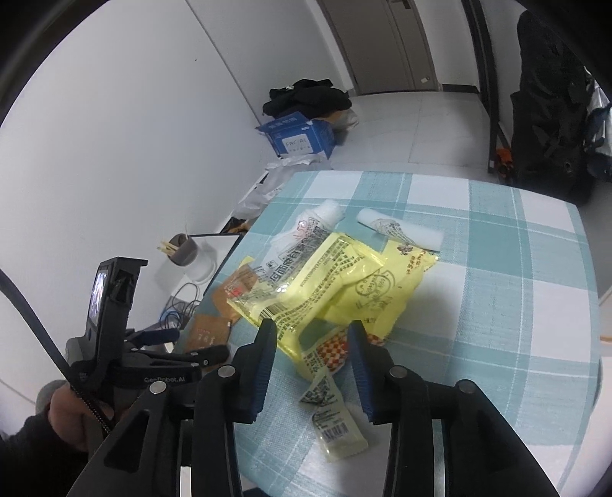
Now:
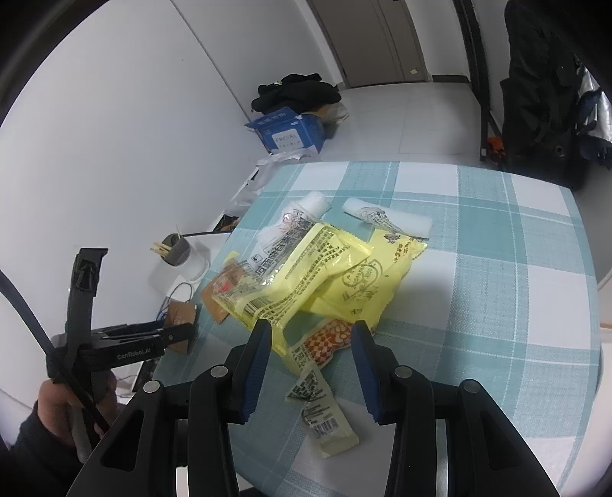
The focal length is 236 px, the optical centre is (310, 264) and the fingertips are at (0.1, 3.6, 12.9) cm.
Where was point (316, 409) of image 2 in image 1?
[327, 414]
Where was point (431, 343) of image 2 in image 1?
[440, 353]
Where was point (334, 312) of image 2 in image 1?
[348, 321]
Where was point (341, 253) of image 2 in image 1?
[356, 263]
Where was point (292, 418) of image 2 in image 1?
[302, 422]
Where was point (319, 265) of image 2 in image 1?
[334, 273]
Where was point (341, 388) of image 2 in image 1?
[351, 394]
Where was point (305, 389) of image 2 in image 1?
[317, 394]
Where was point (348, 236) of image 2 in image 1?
[363, 246]
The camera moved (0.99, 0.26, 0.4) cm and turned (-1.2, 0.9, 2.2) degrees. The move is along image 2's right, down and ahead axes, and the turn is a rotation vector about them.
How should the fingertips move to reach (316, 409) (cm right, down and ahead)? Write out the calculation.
In image 1: (327, 414)
Lens distortion: too large to triangulate
Depth by eye ~ 14.8 cm
Right of the camera ~ 0.5 cm
Down from the camera ~ 10.6 cm
Offset = (right, down, depth) - fingertips = (0.5, 10.6, 14.8) - (0.1, 3.6, 12.9) = (0.4, 7.0, 1.9) cm
Would closing now pinch that exact spot? no
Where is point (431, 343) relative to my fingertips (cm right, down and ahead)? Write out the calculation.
In image 1: (440, 353)
Lens distortion: too large to triangulate
Depth by eye ~ 14.6 cm
Right of the camera ~ 8.7 cm
Down from the camera ~ 5.7 cm
Offset = (right, down, depth) - fingertips = (8.7, 5.7, 14.6) - (0.1, 3.6, 12.9) = (8.6, 2.1, 1.7) cm
Would closing now pinch that exact spot? no
